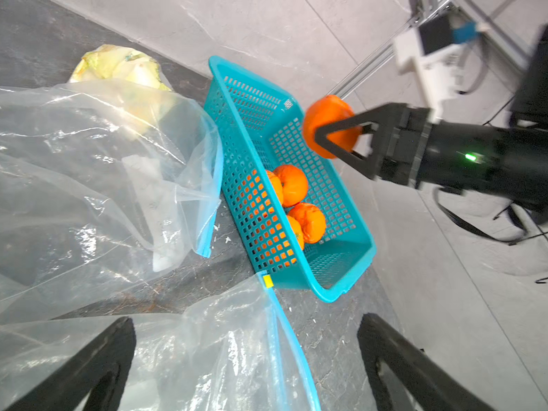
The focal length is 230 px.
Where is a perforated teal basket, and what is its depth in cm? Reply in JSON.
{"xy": [254, 110], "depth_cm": 48.7}
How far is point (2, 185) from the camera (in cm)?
19.7
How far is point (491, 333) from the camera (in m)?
0.556
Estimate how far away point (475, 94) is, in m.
0.583
